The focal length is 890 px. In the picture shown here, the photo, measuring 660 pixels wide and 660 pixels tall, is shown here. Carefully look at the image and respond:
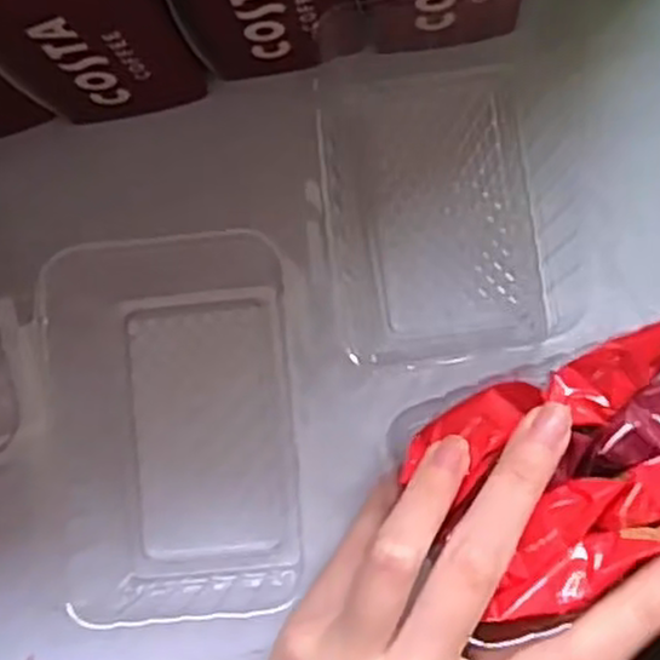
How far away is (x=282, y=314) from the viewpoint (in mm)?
307

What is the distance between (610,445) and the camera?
254mm

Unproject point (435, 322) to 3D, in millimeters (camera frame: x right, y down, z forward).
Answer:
(37, -2, 309)

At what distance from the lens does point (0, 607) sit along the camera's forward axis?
0.31 m

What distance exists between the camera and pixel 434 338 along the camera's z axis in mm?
308

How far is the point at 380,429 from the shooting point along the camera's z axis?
1.023 ft

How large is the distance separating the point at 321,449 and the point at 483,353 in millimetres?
66

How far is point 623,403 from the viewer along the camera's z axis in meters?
0.26

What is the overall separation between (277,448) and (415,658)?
95 millimetres

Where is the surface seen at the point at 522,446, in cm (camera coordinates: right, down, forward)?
(5.4, 3.3, 24.6)

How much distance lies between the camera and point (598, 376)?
0.26 metres

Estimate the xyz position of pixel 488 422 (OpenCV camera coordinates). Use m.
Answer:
(0.048, 0.029, 0.268)

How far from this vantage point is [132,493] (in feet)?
1.02

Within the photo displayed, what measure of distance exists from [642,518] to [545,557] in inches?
1.23

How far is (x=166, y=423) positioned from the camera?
0.31 meters
